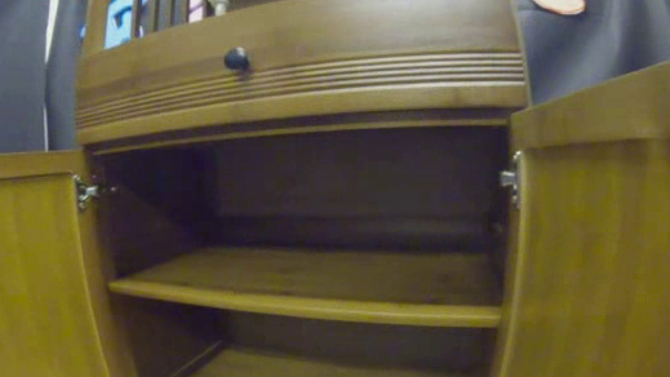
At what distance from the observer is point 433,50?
14.37 inches

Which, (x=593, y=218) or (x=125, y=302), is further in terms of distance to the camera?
(x=125, y=302)

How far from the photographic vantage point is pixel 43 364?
38.9 cm

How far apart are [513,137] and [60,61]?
4.345 feet

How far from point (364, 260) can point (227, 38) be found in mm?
417

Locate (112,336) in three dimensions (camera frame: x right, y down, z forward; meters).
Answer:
(-0.338, 0.250, 0.524)

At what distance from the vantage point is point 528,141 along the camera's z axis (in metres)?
0.31

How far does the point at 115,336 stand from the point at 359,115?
0.51 m

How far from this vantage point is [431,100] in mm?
367

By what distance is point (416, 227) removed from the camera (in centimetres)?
77.1

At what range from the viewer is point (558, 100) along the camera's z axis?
0.24m

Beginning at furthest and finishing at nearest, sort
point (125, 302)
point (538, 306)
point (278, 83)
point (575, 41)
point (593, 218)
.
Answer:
point (575, 41) > point (125, 302) > point (278, 83) > point (538, 306) > point (593, 218)

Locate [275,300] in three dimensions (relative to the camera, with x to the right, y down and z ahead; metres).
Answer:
(-0.069, 0.149, 0.465)

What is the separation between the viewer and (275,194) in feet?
2.72

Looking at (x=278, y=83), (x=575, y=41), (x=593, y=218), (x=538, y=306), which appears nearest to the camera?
(x=593, y=218)

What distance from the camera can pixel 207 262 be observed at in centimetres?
64.8

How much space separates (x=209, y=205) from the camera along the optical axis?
33.20 inches

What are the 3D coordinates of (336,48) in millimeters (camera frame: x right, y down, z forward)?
(4, -158, 388)

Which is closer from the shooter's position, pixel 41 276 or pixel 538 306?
pixel 538 306

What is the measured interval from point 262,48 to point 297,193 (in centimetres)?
45.0

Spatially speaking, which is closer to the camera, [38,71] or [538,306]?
[538,306]

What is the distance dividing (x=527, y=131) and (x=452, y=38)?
12.6cm

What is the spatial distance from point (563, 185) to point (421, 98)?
0.17 meters
